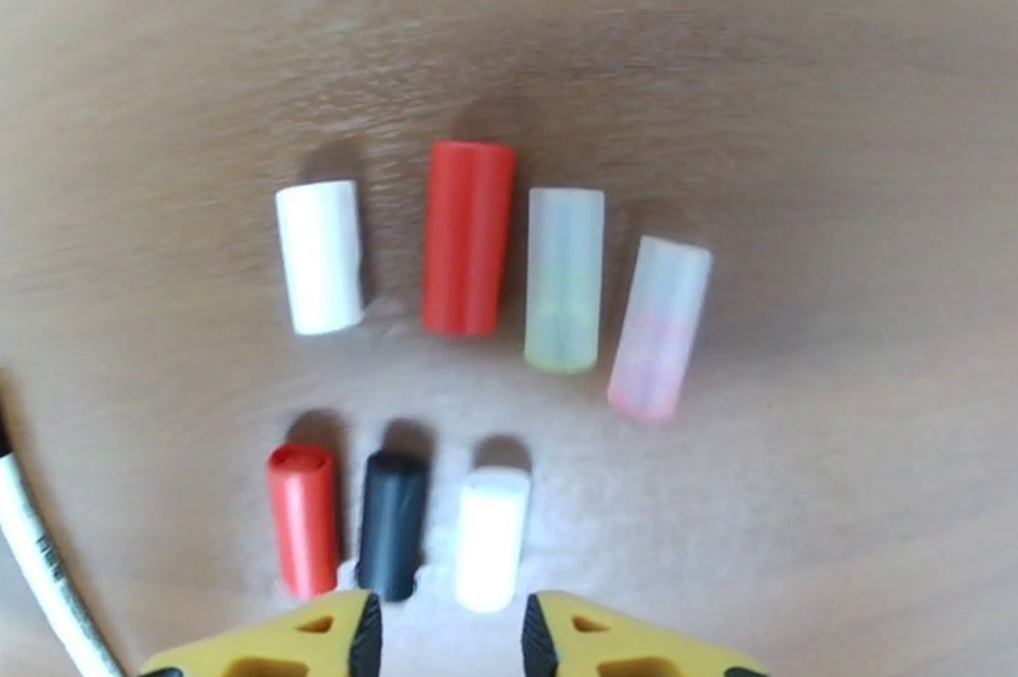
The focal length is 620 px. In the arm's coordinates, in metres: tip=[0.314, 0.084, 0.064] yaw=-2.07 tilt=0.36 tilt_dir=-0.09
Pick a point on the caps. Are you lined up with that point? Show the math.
Caps: at (468, 239)
Spot straight below the gripper: (508, 485)
Error right in the image ≈ -0.008 m
Error up in the image ≈ 0.055 m
Image right, in the arm's axes = (cos(yaw), sin(yaw)) = (cos(-2.07), sin(-2.07)) = (-0.479, -0.878)
Image up, in the arm's axes = (-sin(yaw), cos(yaw)) = (0.878, -0.479)
Move = error right × image right + error up × image up = -0.008 × (-0.479, -0.878) + 0.055 × (0.878, -0.479) = (0.052, -0.019) m
Goal = tip + move = (0.314, 0.084) + (0.052, -0.019) = (0.366, 0.065) m
Length of the move = √(0.052² + (-0.019)²) = 0.055 m
Lined up (within 0.02 m)? 0.055 ≥ 0.02, so no
